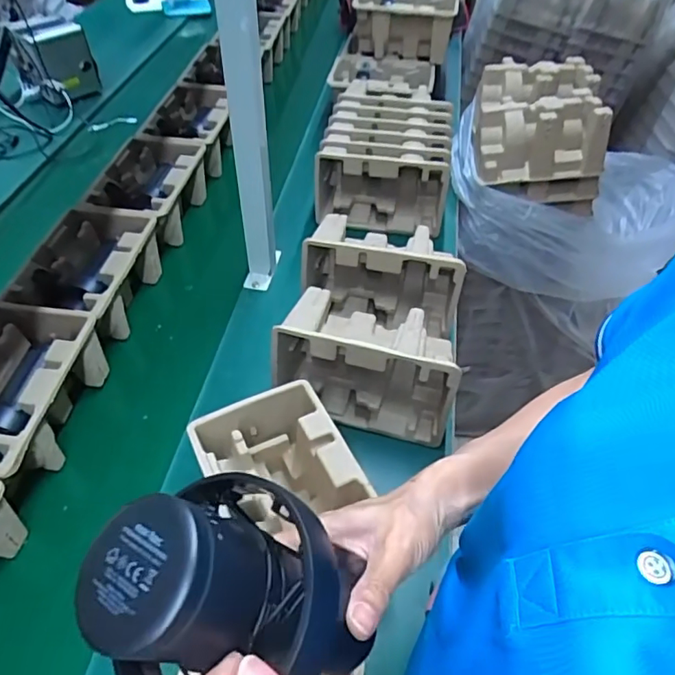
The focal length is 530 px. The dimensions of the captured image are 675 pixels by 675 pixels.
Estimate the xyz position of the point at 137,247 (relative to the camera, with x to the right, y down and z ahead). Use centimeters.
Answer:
(-29.1, -13.0, 77.7)

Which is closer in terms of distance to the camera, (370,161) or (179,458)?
(179,458)

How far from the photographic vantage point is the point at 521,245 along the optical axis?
1.032 m

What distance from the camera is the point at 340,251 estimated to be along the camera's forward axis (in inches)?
28.93

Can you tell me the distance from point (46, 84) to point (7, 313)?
71.0cm

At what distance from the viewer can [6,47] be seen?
1133 millimetres

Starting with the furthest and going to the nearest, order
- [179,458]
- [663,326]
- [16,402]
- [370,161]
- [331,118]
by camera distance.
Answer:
[331,118] → [370,161] → [179,458] → [16,402] → [663,326]

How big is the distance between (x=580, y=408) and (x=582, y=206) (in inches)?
33.86

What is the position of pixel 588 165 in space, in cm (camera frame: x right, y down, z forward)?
(43.8, -30.0, 93.1)

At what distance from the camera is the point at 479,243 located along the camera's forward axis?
3.427 ft

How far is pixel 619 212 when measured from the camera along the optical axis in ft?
4.278

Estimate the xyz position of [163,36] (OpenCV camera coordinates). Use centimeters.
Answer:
(-51.0, -88.3, 156.4)

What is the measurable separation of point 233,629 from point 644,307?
0.799 feet

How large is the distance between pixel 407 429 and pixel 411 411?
0.087 feet

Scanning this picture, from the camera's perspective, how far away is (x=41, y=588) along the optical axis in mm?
616

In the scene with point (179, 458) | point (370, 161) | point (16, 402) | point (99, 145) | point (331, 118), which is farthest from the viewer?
point (99, 145)

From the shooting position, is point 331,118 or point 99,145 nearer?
point 331,118

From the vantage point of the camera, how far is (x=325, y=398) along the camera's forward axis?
2.317ft

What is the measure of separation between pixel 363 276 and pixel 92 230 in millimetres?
418

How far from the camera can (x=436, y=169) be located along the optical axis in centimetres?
88.2

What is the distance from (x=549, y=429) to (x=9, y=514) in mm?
566

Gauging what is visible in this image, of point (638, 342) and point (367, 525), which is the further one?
point (367, 525)

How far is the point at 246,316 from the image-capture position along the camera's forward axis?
812 millimetres
